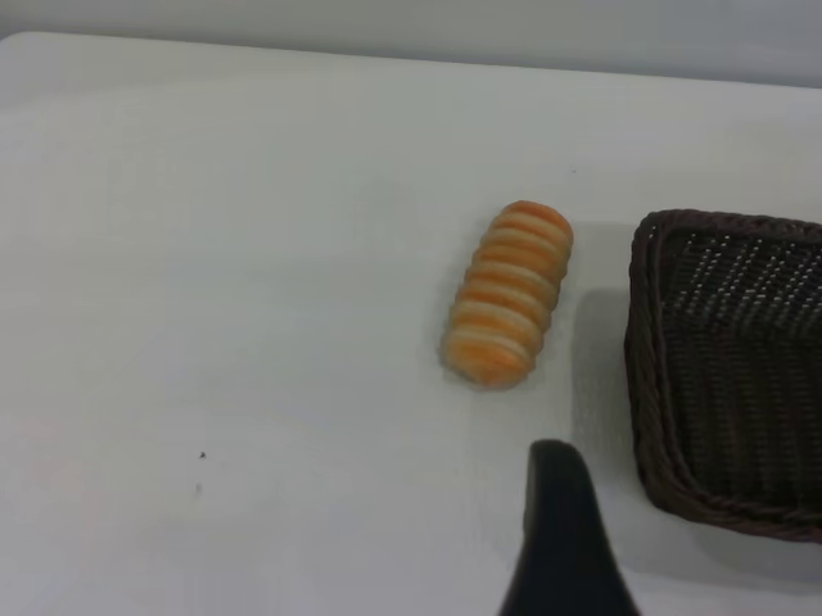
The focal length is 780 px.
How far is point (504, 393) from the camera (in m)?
0.519
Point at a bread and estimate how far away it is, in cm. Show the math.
Location: (509, 291)
Endpoints: (465, 277), (552, 309)
Size in the image = √((552 - 465)² + (309 - 277)²) = 93 px
True size ≈ 6.1 cm
Depth = focal length · true size / size in the image = 780 · 6.1 / 93 = 51.2 cm
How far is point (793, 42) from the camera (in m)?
0.689
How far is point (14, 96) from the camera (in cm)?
61.5
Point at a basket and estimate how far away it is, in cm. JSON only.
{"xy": [723, 339], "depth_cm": 54.6}
